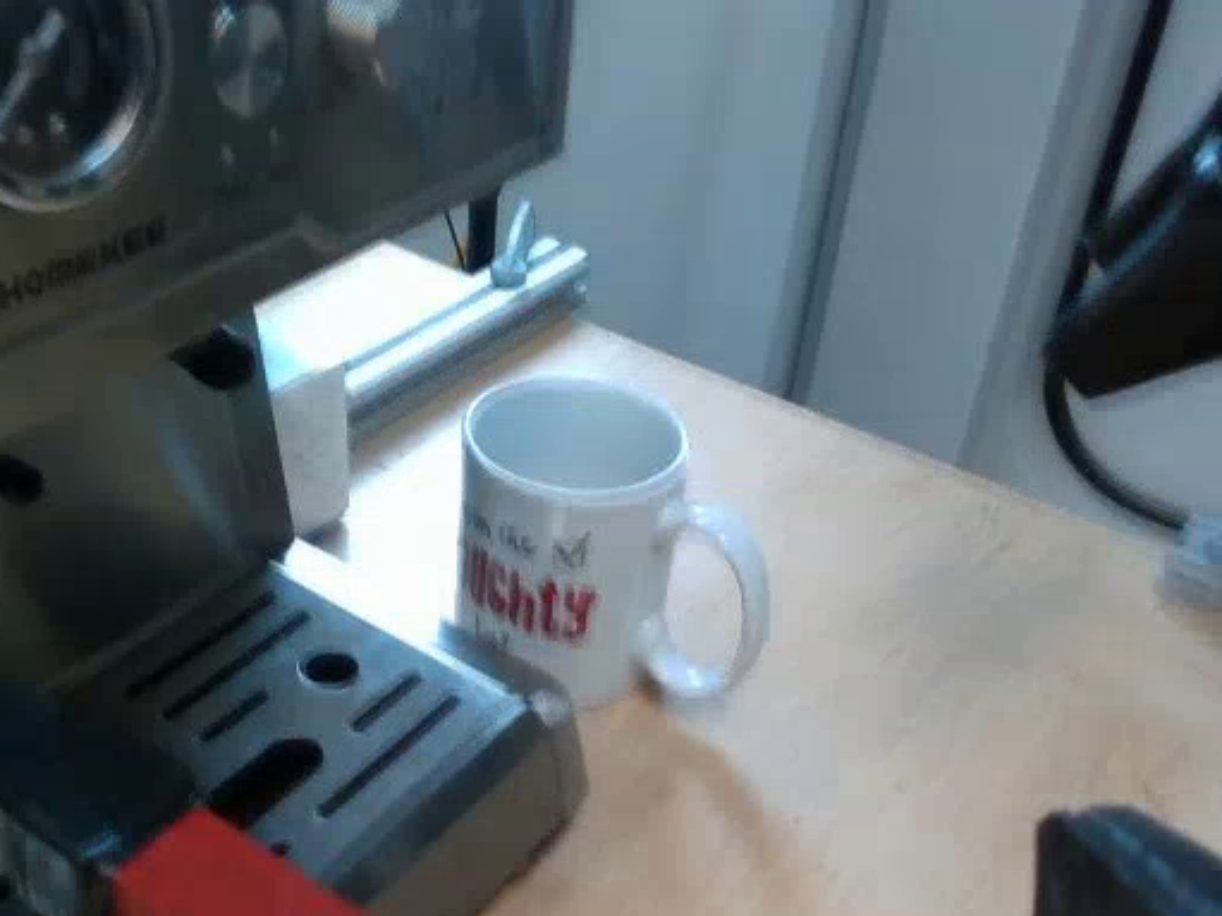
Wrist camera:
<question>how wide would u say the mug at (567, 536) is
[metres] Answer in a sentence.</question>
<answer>The span of the mug at (567, 536) from edge to edge is 0.104 m.</answer>
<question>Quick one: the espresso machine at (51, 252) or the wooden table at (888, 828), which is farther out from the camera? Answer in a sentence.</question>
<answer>Between the wooden table at (888, 828) and the espresso machine at (51, 252), the more distant from the lens is the wooden table.</answer>
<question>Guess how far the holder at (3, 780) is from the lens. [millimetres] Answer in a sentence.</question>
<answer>The holder at (3, 780) has a depth from the camera of 224 mm.</answer>
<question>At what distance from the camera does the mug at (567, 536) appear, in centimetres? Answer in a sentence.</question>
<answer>The camera sees the mug at (567, 536) at a depth of 48.6 cm.</answer>
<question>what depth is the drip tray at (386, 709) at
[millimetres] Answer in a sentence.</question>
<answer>Measured from the camera, the drip tray at (386, 709) is 447 mm away.</answer>
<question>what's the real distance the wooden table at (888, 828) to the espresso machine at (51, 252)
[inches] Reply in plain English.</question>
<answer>Straight-line distance, the wooden table at (888, 828) to the espresso machine at (51, 252): 14.2 in.</answer>
